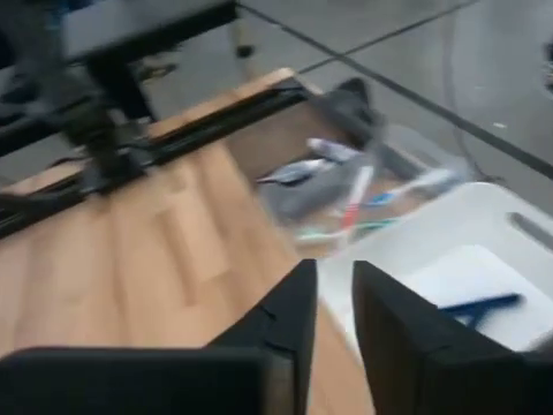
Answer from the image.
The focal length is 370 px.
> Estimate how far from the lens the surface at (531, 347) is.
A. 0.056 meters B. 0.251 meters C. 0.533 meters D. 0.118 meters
B
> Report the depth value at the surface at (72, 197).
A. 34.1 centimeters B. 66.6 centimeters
B
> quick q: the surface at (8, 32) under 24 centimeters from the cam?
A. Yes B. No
B
